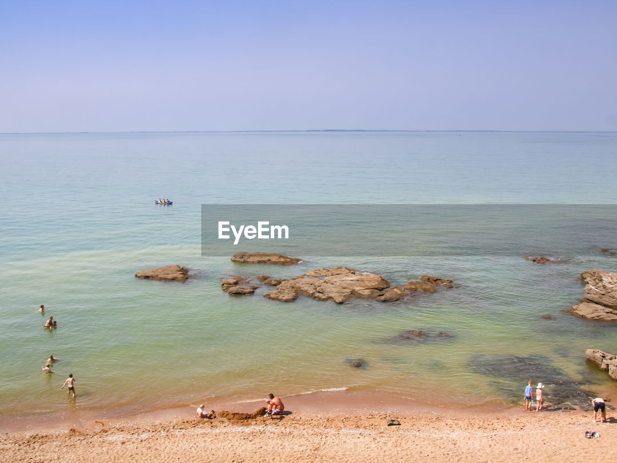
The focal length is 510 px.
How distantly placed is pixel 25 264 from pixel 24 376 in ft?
76.5

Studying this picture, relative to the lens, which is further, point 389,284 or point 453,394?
point 389,284

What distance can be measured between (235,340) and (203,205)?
49314mm

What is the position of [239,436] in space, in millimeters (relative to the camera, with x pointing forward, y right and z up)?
(20554, -2782, -8342)

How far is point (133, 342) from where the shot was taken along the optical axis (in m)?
30.6

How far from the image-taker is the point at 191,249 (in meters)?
51.2

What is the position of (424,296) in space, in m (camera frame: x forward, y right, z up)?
(36.59, 8.38, -4.75)

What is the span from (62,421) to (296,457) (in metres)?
11.1

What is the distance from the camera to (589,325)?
31384mm

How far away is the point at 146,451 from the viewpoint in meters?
19.6

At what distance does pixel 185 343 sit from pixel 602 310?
1052 inches

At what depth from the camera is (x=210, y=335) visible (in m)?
31.5

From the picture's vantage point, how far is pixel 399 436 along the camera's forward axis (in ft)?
67.1

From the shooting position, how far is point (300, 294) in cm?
3736

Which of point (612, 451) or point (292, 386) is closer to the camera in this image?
point (612, 451)

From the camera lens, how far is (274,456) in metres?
19.0

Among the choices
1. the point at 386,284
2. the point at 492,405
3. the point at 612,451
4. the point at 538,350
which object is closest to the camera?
the point at 612,451

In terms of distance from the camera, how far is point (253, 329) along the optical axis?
3207 centimetres

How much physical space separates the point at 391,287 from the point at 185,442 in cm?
2122

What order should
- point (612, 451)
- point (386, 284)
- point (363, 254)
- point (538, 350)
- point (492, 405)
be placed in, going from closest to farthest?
point (612, 451)
point (492, 405)
point (538, 350)
point (386, 284)
point (363, 254)

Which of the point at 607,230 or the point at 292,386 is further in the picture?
the point at 607,230

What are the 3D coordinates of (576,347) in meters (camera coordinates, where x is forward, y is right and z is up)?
(28.45, 15.10, -6.58)

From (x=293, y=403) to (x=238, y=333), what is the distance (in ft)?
28.8
